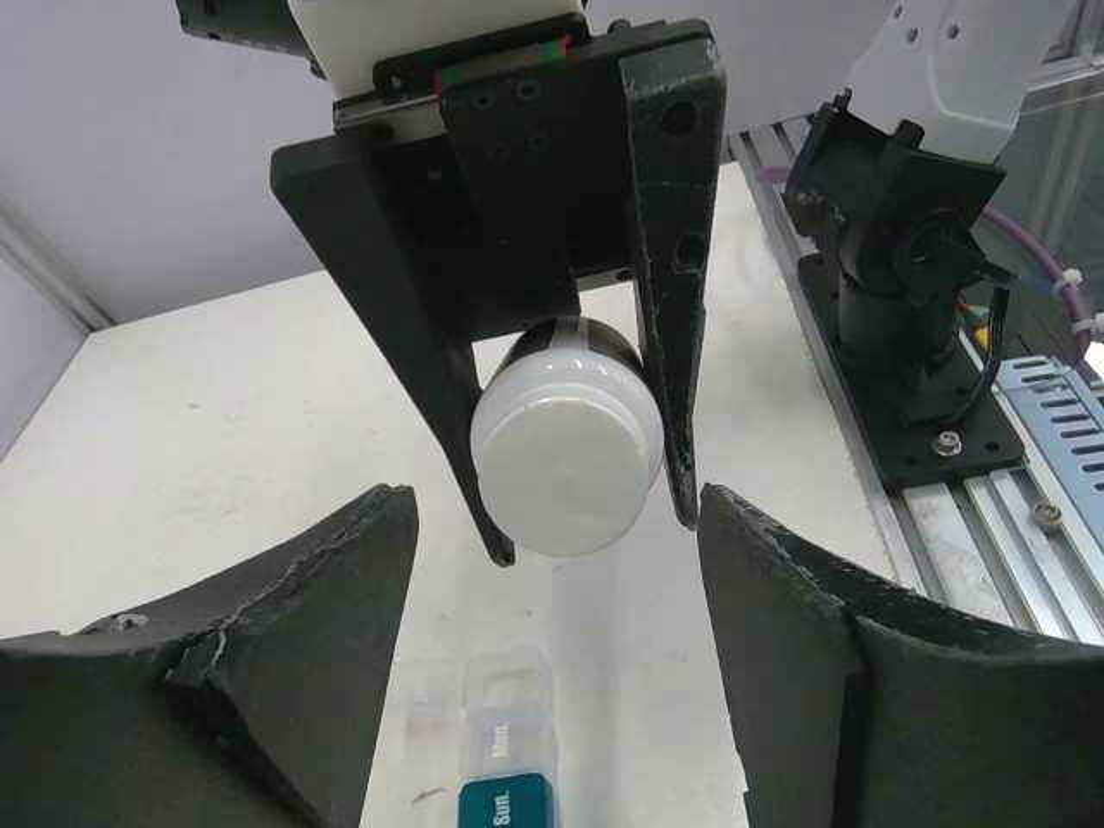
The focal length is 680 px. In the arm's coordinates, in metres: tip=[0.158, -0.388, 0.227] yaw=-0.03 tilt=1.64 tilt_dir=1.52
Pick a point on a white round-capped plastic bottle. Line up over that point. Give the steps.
White round-capped plastic bottle: pixel (564, 423)
Spot straight below the gripper: (560, 516)
Offset right in the image ≈ 0.007 m
Offset up in the image ≈ 0.011 m
Image right, in the arm's axes = (cos(yaw), sin(yaw)) = (cos(-0.03), sin(-0.03)) = (1.000, -0.030)
Image up, in the arm's axes = (-sin(yaw), cos(yaw)) = (0.030, 1.000)
Move = offset right × image right + offset up × image up = 0.007 × (1.000, -0.030) + 0.011 × (0.030, 1.000) = (0.007, 0.011) m
Target = tip + move = (0.158, -0.388) + (0.007, 0.011) = (0.165, -0.377) m
Length of the move = √(0.007² + 0.011²) = 0.013 m
Lined up to begin with (within 0.02 m)? 0.013 < 0.02, so yes
